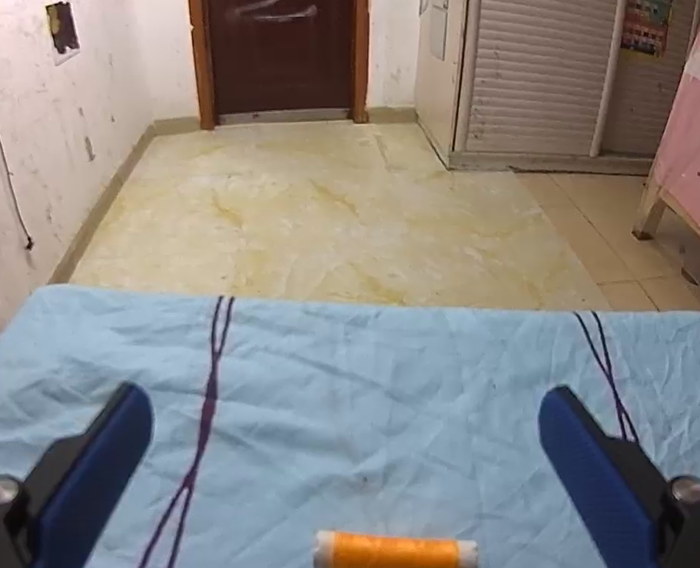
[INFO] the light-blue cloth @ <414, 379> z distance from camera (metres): 0.22
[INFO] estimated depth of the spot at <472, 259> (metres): 1.55
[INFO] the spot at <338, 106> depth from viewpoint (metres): 2.46
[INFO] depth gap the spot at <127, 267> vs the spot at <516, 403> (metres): 1.28
